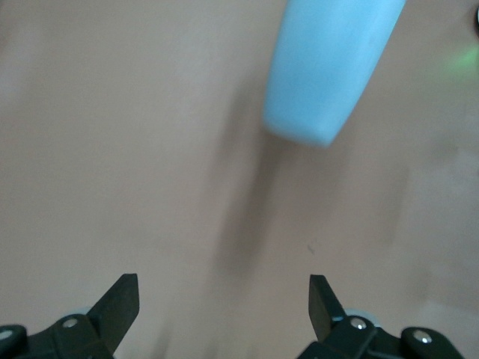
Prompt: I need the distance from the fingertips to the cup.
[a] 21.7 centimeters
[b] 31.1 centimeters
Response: [a] 21.7 centimeters

